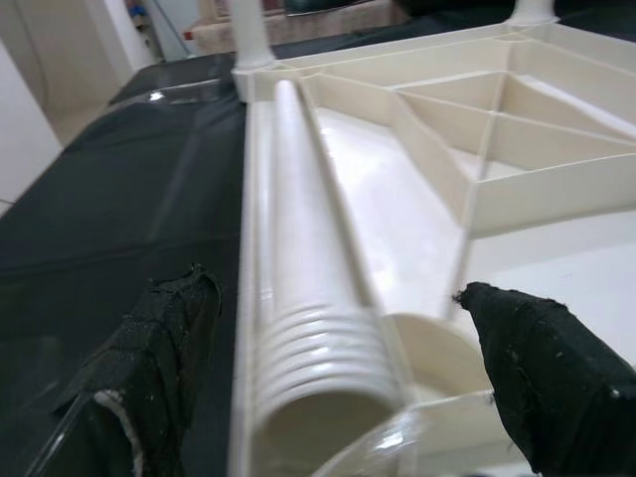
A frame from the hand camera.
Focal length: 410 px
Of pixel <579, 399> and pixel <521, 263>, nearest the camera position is pixel <579, 399>.
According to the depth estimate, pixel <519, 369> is eight centimetres from the camera.
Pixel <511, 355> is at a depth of eight centimetres.
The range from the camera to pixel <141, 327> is seven centimetres.
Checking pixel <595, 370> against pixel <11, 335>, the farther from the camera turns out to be pixel <11, 335>.
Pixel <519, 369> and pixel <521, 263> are thirteen centimetres apart.
